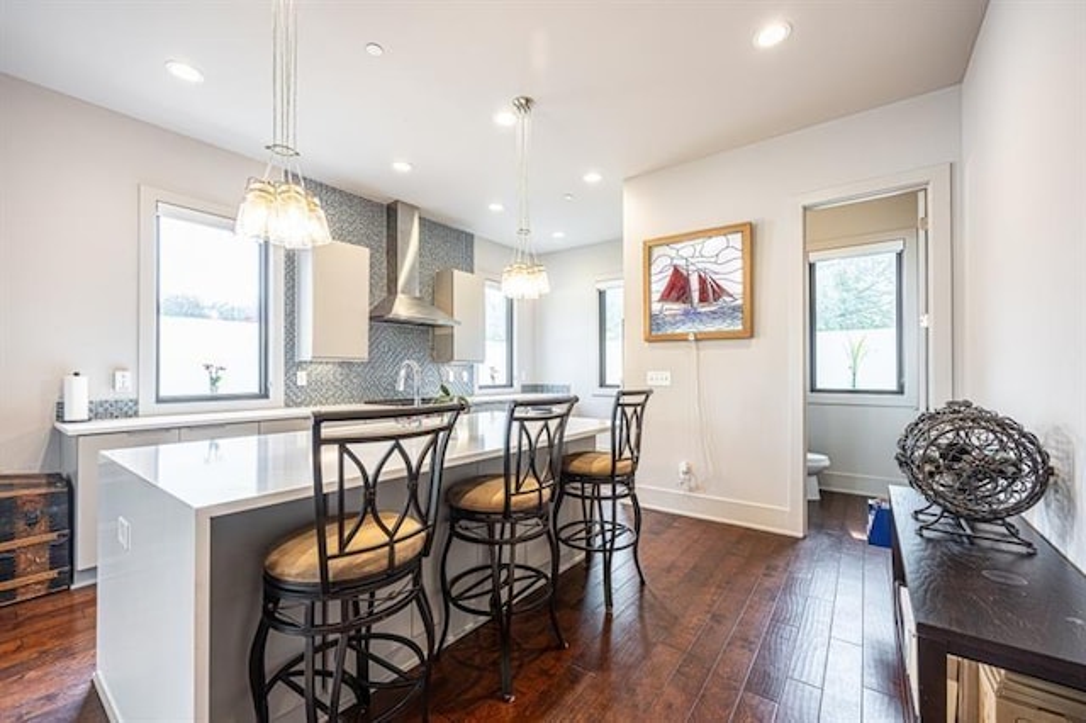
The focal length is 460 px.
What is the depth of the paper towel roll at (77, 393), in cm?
270.1
